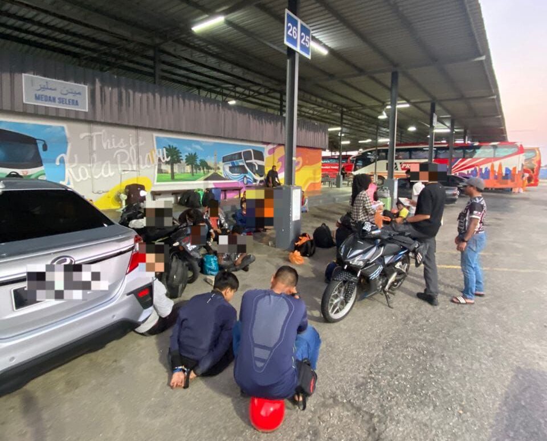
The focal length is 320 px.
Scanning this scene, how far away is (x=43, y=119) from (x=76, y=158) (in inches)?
52.4

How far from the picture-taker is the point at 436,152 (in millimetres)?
26125

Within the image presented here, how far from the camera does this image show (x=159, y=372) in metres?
2.83

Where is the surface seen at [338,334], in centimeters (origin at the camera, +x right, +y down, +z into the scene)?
(72, 127, 356)

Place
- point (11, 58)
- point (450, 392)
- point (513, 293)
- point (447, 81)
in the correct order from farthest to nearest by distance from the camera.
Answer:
point (447, 81), point (11, 58), point (513, 293), point (450, 392)

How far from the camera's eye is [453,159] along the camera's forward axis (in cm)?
2536

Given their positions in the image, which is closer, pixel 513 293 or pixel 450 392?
pixel 450 392

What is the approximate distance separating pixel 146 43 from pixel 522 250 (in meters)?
13.0

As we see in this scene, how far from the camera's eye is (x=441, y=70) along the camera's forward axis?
1291cm

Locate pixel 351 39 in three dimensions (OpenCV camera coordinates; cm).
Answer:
(250, -576, 1023)

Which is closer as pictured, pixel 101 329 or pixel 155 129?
pixel 101 329

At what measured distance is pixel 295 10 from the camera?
7.02 metres

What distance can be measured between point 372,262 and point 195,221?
257 cm

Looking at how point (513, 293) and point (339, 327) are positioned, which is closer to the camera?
point (339, 327)

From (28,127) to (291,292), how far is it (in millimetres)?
10156

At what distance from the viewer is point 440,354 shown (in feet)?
10.5

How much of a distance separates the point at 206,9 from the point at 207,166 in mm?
6806

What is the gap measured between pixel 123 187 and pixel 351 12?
29.8ft

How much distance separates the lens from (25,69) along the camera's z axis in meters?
8.41

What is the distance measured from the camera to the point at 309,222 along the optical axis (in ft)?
35.1

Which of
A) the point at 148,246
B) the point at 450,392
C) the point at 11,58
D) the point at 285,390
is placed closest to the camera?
the point at 285,390

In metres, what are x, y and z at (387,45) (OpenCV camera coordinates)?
(3.78, -5.81, 10.68)

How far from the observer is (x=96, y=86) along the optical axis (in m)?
9.74
